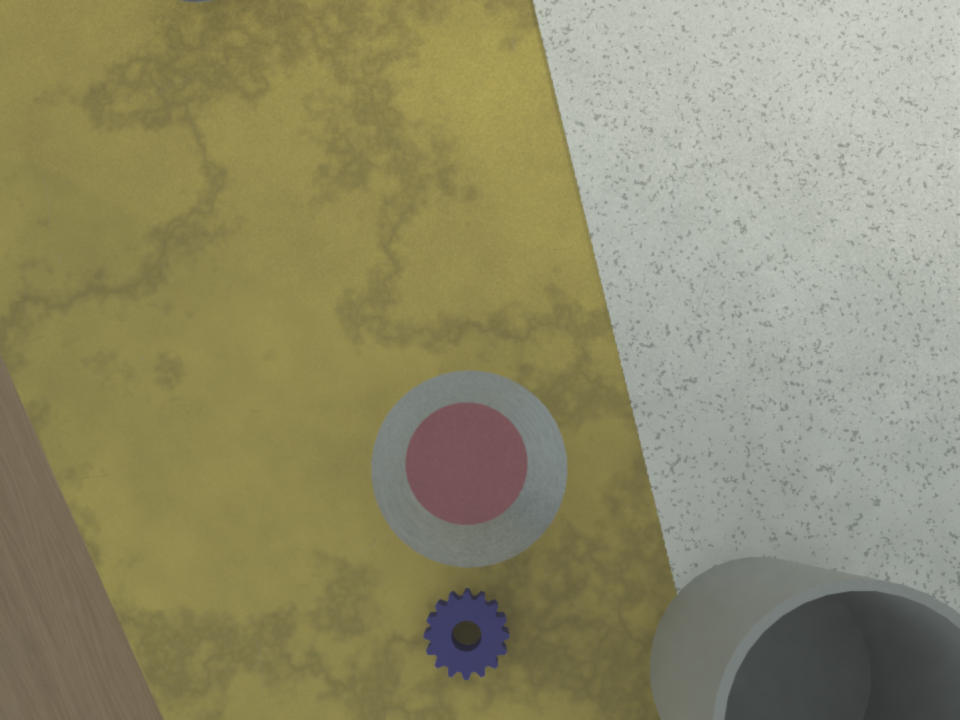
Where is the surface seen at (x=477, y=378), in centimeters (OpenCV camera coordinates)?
(-0.1, 0.5, 30.8)

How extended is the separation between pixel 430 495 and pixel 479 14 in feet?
0.762

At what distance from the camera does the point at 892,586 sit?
0.953ft

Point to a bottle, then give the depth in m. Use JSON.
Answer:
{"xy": [469, 468], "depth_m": 0.268}

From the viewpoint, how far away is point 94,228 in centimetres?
41.8

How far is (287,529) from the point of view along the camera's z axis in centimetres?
40.4

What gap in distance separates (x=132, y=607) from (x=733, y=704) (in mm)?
220

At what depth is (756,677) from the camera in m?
0.391

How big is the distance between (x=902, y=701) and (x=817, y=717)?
37 mm

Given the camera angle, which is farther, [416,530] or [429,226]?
[429,226]

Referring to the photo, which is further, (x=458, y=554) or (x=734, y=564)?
(x=734, y=564)

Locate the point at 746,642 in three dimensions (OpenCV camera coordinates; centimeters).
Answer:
(7.0, 7.4, 28.9)

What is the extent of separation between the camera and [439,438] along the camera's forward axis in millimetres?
269

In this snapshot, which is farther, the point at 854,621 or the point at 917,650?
the point at 854,621

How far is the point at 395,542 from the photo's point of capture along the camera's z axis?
403mm

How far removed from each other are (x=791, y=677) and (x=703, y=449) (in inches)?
3.39

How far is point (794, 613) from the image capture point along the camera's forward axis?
394 millimetres

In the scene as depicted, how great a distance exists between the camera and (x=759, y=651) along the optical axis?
392 millimetres
